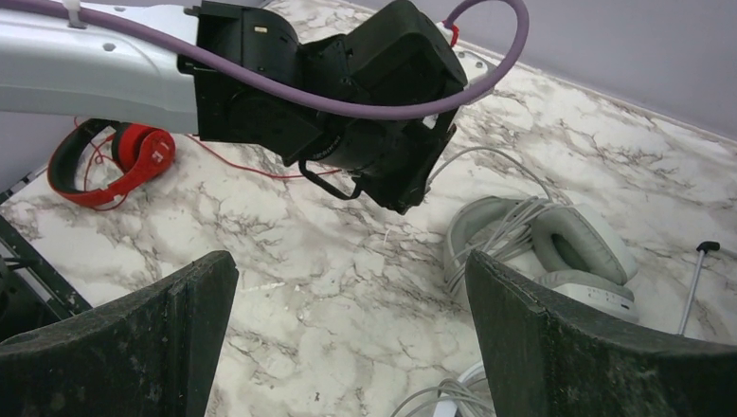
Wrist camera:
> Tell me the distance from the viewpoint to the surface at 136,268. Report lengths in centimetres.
It's 55.5 centimeters away.
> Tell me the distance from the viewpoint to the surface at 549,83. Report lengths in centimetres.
It's 69.1 centimeters away.
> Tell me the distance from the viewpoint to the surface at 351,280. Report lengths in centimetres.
It's 52.5 centimeters away.
